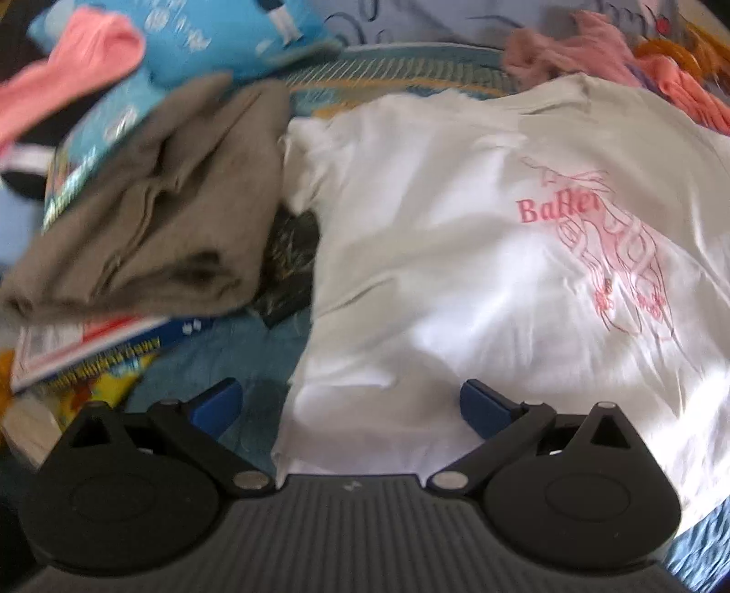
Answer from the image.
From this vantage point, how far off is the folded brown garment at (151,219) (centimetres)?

19.9 cm

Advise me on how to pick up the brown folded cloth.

Grip it gently through all of its layers and lift slowly so that it stays folded.

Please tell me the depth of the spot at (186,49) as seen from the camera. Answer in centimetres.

33.5 cm

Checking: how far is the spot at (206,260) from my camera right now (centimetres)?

15.7 cm

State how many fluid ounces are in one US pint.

16 US fluid ounces

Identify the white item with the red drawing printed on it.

It is a white fabric garment, probably a T-shirt.

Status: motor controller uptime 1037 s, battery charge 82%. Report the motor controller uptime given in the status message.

The motor controller uptime is 1037 s.

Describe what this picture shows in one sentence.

A black gripper with blue pads is held over a white garment with a red printed design, with a folded brown cloth and other colorful fabrics around it.

